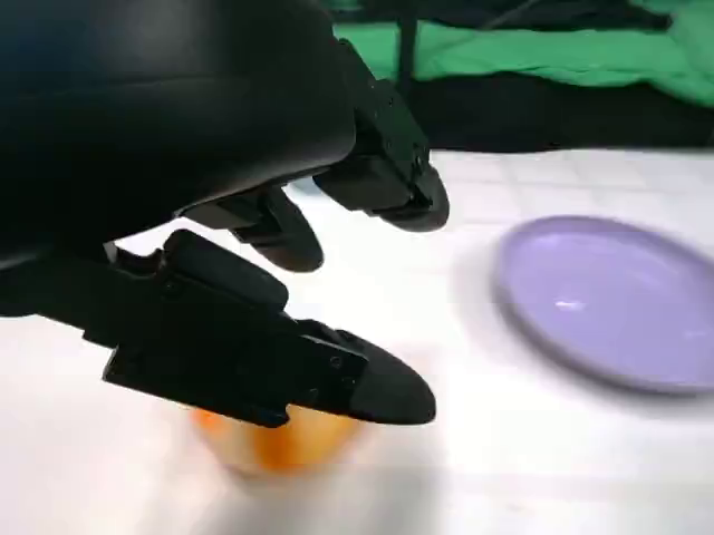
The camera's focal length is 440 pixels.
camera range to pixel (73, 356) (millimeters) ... 286
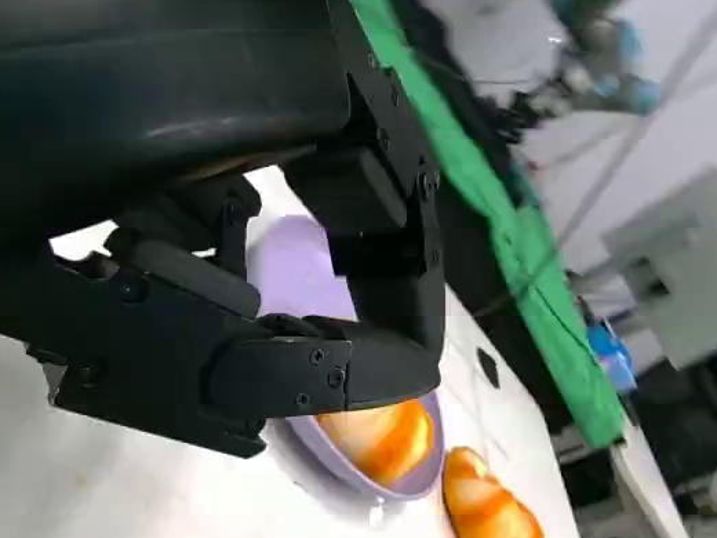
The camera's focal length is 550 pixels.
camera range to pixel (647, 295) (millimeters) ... 1172
